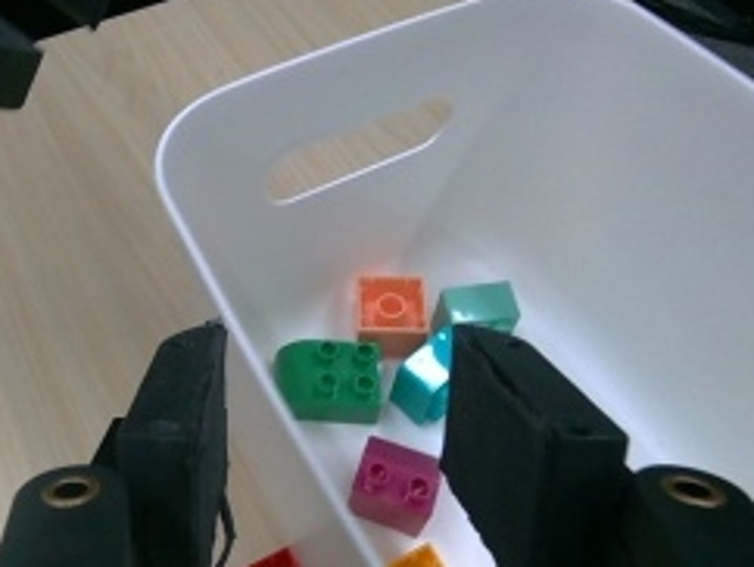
Operator: How far is the green brick at (331, 378) from me, looking through this camera? Answer in inches.
Robot: 11.5 inches
Operator: width check, the magenta brick at (400, 481) vs 0.6 inches: is it wider
Answer yes or no.
Robot: yes
